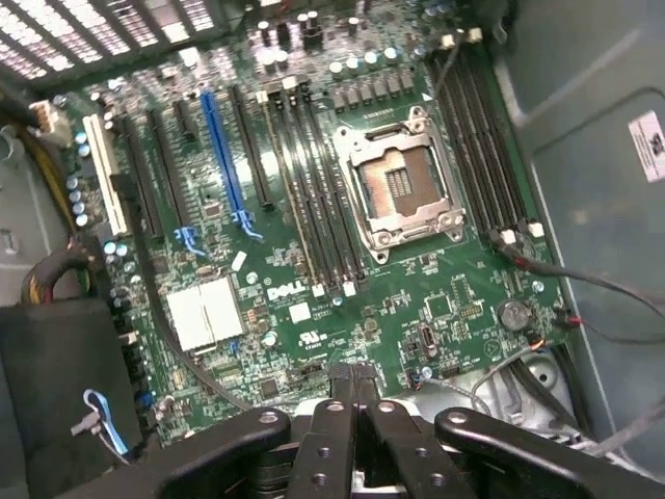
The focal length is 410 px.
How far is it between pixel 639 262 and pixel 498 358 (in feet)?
0.37

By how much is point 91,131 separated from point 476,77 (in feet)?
0.91

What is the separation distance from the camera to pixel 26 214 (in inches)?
10.01

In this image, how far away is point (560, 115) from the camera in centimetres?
24.7

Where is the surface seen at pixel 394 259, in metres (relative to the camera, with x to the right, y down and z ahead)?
(0.045, 0.003, 0.294)

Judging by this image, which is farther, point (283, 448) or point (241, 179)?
point (241, 179)

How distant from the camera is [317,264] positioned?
290 mm

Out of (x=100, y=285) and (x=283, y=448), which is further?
(x=100, y=285)

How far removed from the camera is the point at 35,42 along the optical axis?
254 mm

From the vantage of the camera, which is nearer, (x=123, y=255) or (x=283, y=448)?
(x=283, y=448)

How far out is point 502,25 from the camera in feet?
0.91

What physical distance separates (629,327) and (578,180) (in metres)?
0.09

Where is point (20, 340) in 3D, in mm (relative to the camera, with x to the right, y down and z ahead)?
(-145, 40, 188)

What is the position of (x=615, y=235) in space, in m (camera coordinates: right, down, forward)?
(0.161, -0.011, 0.229)

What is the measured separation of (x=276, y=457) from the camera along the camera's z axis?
0.312ft

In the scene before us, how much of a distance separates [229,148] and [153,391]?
0.596ft

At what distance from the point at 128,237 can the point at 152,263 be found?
0.03 meters

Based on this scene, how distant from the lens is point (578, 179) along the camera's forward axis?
24.6 centimetres

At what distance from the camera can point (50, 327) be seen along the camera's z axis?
20.9 cm

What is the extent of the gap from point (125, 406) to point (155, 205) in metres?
0.14

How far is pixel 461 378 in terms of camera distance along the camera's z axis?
29.1 centimetres
